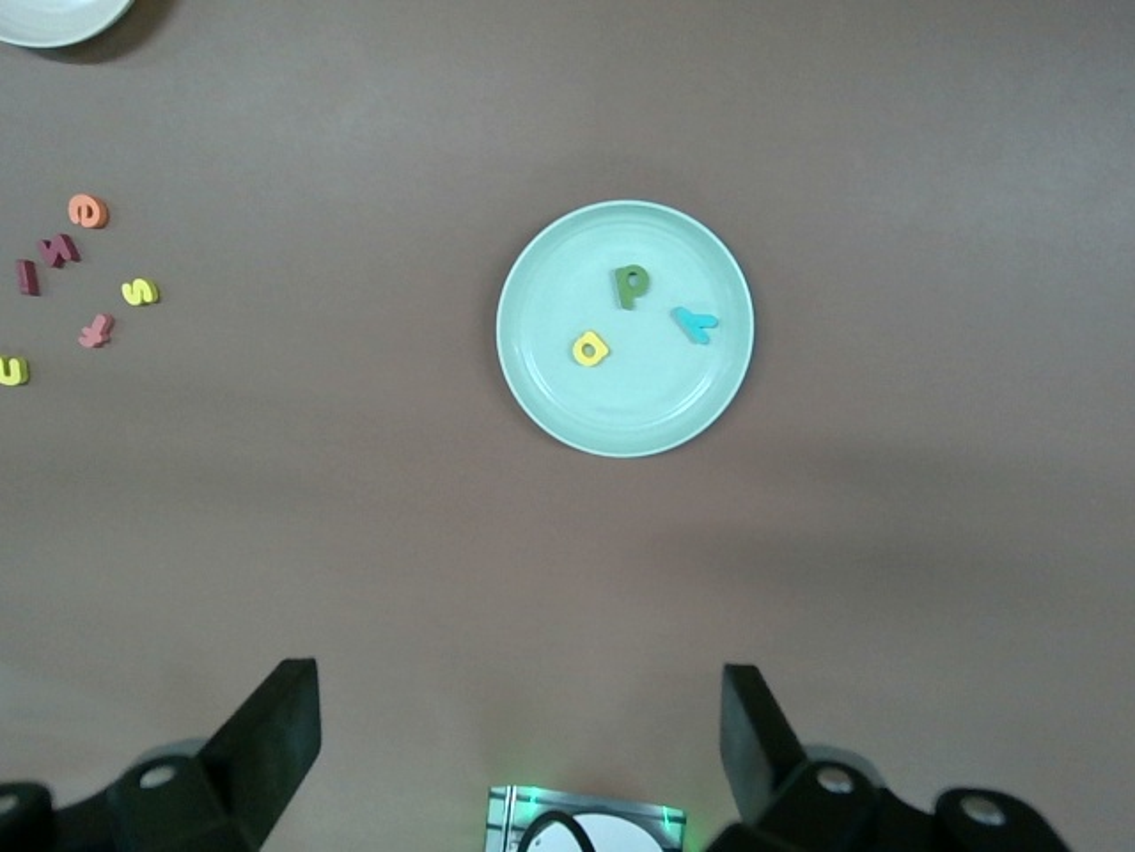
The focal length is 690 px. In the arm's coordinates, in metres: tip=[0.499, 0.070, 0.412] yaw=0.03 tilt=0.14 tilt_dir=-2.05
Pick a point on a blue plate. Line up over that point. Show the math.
Blue plate: at (625, 368)
Spot straight below the gripper: (587, 384)
Error right in the image ≈ 0.030 m
Error up in the image ≈ 0.014 m
Image right, in the arm's axes = (cos(yaw), sin(yaw)) = (cos(0.03), sin(0.03)) = (1.000, 0.030)
Image up, in the arm's axes = (-sin(yaw), cos(yaw)) = (-0.030, 1.000)
Move = error right * image right + error up * image up = 0.030 * (1.000, 0.030) + 0.014 * (-0.030, 1.000) = (0.030, 0.015) m
Goal = tip + move = (0.499, 0.070) + (0.030, 0.015) = (0.529, 0.085) m
Length of the move = sqrt(0.030^2 + 0.015^2) = 0.034 m
Already lined up (within 0.02 m)? 0.034 >= 0.02, so no
